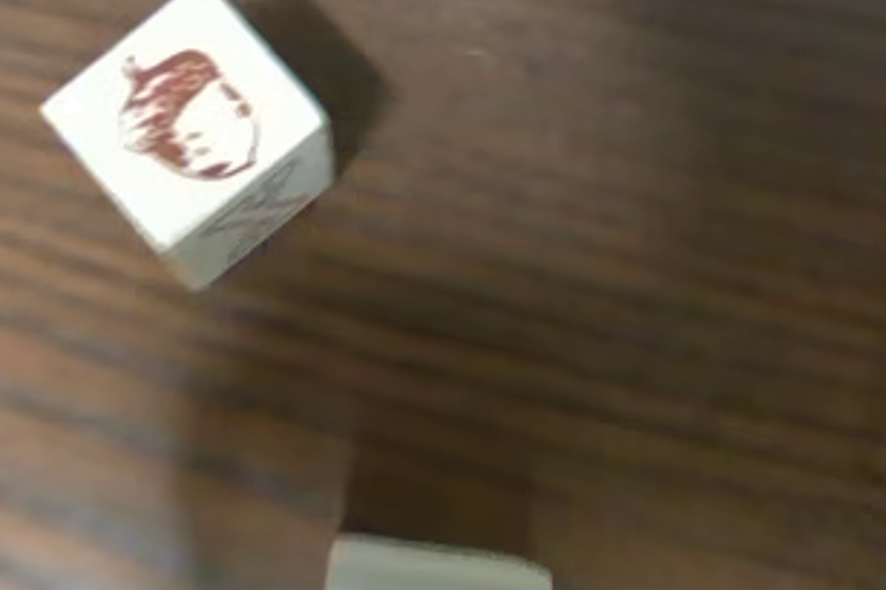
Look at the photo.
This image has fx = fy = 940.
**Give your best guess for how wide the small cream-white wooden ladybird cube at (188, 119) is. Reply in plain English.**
31 mm wide.

